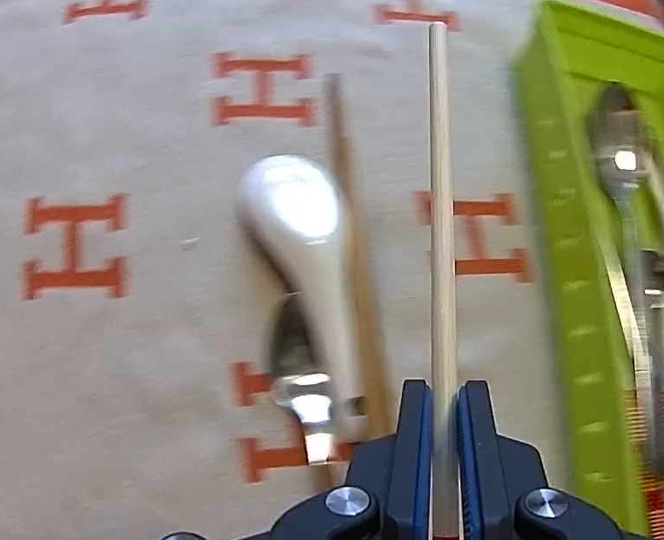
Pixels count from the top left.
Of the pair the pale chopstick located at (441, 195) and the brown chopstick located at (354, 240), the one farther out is the brown chopstick.
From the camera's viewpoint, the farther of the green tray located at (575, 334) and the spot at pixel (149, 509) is the green tray located at (575, 334).
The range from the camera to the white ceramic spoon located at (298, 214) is 21 centimeters.
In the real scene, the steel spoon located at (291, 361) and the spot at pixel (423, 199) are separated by 10 centimeters, point to point.
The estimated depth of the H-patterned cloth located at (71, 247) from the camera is 21 centimeters.
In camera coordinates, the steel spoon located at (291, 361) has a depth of 20 centimeters.
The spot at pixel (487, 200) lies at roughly 25 centimeters from the camera.
